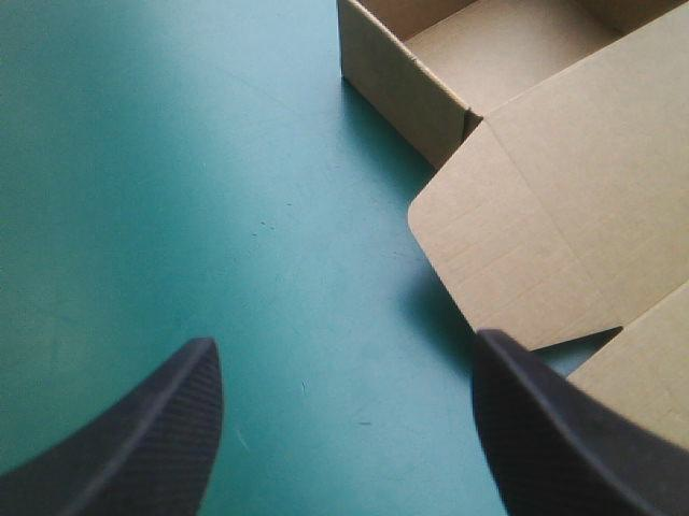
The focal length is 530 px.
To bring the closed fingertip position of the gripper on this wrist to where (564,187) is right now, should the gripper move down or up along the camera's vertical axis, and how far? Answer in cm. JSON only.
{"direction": "up", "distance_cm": 6.1}

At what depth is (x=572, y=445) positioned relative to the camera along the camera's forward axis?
0.073 m

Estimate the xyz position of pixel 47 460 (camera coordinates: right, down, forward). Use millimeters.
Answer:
(-40, 31, 73)

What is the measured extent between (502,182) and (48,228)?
38.1 centimetres

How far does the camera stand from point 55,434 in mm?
378

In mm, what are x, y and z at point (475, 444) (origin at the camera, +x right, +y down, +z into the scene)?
(91, 144, 361)

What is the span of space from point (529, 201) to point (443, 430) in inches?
6.58

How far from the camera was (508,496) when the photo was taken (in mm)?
100

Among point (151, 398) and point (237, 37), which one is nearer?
point (151, 398)

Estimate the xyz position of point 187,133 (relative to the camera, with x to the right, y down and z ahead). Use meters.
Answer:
(-0.149, -0.096, 0.521)

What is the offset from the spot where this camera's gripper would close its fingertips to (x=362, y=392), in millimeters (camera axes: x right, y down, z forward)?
(14, 85, 263)

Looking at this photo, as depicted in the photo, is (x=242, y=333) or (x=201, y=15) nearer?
(x=242, y=333)

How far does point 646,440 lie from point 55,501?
7.6cm

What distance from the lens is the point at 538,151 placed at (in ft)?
1.196

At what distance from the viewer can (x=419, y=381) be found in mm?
385

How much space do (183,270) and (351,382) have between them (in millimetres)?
167

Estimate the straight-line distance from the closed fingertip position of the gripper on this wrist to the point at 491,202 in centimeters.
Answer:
26.4

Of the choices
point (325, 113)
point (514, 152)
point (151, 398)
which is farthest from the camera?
point (325, 113)

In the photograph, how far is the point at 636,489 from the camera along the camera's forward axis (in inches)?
2.39

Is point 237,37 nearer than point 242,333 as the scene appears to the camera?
No

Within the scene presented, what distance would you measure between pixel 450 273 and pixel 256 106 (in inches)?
11.31

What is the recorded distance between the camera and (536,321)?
34.9 centimetres

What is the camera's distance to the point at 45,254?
456 millimetres

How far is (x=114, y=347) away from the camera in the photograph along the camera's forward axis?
16.11 inches

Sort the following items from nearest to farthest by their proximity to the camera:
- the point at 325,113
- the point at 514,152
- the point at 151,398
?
1. the point at 151,398
2. the point at 514,152
3. the point at 325,113

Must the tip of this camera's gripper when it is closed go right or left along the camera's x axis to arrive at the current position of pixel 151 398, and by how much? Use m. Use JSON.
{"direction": "left", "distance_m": 0.033}

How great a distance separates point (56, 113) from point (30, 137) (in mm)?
35
